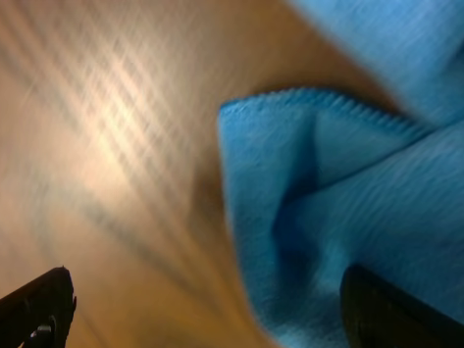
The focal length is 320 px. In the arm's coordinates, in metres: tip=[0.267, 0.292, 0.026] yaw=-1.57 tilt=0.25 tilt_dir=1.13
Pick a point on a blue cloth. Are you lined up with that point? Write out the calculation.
Blue cloth: at (369, 187)
Spot straight below the gripper: (223, 232)
Offset right in the image: about 0.048 m
Offset up in the image: about 0.028 m
Image right, in the arm's axes = (cos(yaw), sin(yaw)) = (cos(-1.57), sin(-1.57)) = (0.001, -1.000)
Image up, in the arm's axes = (-sin(yaw), cos(yaw)) = (1.000, 0.001)
Move = offset right * image right + offset up * image up = 0.048 * (0.001, -1.000) + 0.028 * (1.000, 0.001) = (0.028, -0.048) m
Goal = tip + move = (0.267, 0.292) + (0.028, -0.048) = (0.295, 0.244) m
Distance to move = sqrt(0.028^2 + (-0.048)^2) = 0.056 m
Lined up (within 0.02 m)? 0.056 >= 0.02, so no
